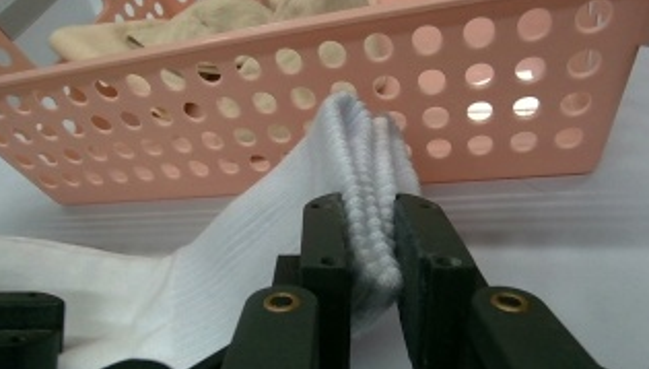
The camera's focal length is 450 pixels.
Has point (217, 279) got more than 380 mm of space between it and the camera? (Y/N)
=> N.
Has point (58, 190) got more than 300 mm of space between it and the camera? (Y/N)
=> N.
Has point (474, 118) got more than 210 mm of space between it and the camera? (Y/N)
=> N.
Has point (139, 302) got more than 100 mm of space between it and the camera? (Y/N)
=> Y.
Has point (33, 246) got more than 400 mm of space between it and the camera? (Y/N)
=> N.
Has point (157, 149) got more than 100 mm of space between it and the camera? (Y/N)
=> Y.
